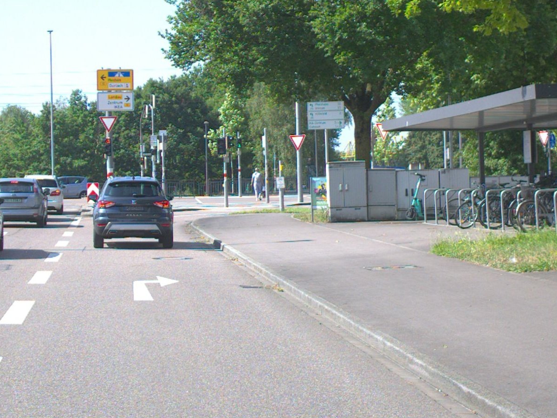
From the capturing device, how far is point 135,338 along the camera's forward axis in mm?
15367

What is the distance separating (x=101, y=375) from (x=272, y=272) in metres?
13.2

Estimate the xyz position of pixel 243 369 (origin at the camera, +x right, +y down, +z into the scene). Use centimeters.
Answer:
(-28, 129, 1294)

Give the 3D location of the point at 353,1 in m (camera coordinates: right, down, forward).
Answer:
(2.10, -5.79, 44.69)

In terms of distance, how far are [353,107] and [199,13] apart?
23.0 feet

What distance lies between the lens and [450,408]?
1082 centimetres

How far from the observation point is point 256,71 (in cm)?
4571

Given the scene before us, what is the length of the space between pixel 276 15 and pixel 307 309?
25067 millimetres

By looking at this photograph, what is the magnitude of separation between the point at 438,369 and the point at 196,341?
11.7ft

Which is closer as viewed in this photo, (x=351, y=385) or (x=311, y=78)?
(x=351, y=385)

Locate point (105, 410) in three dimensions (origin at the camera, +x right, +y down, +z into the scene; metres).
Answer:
(-1.15, 1.33, 10.52)

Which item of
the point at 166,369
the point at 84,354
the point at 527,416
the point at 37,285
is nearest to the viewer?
the point at 527,416

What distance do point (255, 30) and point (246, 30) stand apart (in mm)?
1032

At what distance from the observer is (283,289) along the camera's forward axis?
72.6 feet

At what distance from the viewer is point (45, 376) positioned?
1230 centimetres

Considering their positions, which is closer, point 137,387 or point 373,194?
point 137,387

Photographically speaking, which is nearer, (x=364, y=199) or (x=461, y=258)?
(x=461, y=258)

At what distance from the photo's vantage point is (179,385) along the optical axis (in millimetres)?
11791

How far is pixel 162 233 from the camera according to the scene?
33.4 m

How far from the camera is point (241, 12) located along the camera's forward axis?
146 ft

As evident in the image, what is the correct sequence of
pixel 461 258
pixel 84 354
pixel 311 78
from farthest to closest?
pixel 311 78 > pixel 461 258 > pixel 84 354

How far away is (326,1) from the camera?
47.0m

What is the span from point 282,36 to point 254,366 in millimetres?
30932
